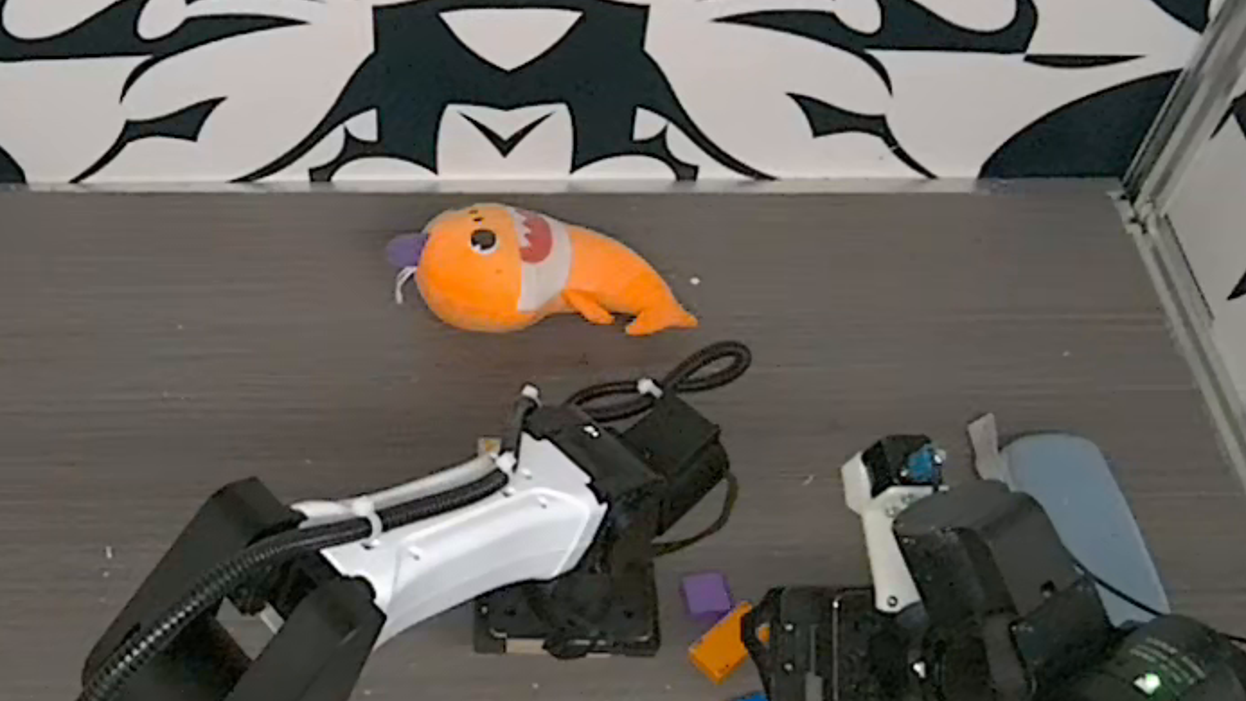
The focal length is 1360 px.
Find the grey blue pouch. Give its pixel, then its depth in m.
(1072, 484), 1.014 m
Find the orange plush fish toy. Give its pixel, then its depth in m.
(473, 268), 1.066 m
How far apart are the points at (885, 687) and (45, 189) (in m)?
0.899
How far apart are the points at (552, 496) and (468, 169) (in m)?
0.644
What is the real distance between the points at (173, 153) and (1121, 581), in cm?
85.7
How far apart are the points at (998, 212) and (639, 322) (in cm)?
40.0
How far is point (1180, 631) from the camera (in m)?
0.570
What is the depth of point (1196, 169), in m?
1.223
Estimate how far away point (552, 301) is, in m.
1.095
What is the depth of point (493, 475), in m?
0.649
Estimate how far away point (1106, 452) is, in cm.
101.2
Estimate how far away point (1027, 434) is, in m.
1.041
